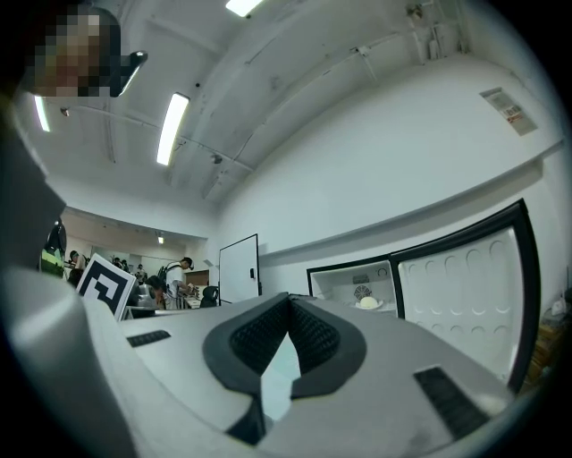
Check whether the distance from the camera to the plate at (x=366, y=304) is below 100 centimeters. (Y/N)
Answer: Y.
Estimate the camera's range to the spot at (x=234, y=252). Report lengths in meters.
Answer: Around 1.857 meters.
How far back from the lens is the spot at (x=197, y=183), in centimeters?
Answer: Around 256.8 centimeters.
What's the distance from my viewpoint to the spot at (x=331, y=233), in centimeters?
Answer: Around 110.6 centimeters.
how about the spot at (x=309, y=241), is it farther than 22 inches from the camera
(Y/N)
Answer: Y.
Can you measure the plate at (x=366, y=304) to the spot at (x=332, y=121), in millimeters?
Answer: Around 1784 millimeters.
